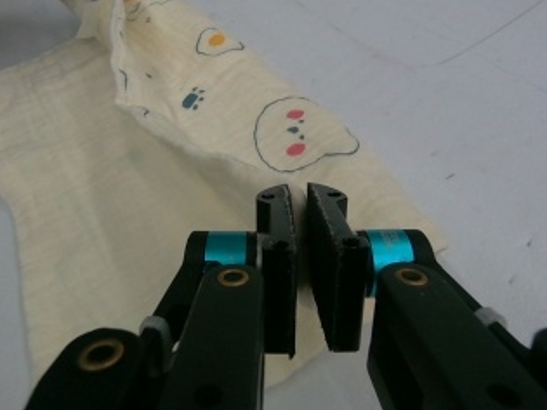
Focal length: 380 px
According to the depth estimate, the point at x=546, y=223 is 16 cm from the camera.
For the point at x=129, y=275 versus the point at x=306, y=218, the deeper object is the point at x=129, y=275.
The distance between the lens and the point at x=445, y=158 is 18 cm.
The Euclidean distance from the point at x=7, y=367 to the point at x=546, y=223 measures 24 cm.
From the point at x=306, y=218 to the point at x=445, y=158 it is 11 cm.
